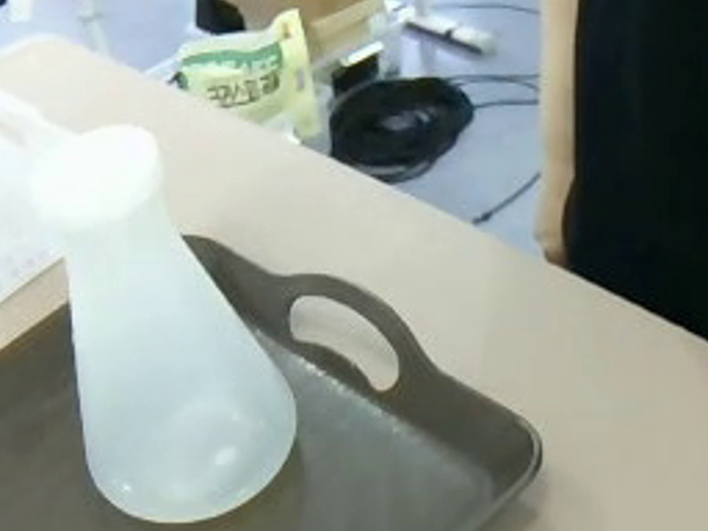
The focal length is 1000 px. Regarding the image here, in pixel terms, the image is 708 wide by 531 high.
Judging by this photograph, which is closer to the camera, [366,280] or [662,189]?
[662,189]

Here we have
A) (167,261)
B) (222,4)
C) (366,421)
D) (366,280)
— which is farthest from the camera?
(222,4)

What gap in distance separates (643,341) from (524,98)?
197.0 centimetres

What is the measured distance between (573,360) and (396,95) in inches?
73.65

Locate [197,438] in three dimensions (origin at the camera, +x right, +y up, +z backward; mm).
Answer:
(-70, -75, -438)

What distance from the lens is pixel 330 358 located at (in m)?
0.53

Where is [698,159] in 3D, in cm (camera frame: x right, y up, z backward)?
(17.5, 5.8, -49.6)

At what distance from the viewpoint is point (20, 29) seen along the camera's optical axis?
11.067ft

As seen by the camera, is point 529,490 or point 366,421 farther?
point 366,421

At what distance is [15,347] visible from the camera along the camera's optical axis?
0.54 meters

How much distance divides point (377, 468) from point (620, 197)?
0.717 ft

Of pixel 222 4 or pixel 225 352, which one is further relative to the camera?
pixel 222 4

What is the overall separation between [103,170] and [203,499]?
0.16 metres

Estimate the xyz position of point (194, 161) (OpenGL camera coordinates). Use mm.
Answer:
(-114, 75, -713)

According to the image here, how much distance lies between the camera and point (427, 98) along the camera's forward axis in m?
2.33

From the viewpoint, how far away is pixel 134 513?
0.46m

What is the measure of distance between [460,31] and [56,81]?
191.9 centimetres

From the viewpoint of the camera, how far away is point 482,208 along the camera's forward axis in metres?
2.08

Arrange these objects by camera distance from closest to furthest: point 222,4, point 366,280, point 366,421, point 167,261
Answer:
point 167,261 → point 366,421 → point 366,280 → point 222,4

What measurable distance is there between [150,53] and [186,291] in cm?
268.9

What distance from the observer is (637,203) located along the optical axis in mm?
551

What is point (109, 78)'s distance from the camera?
847 mm

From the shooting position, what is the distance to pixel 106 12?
10.822 ft
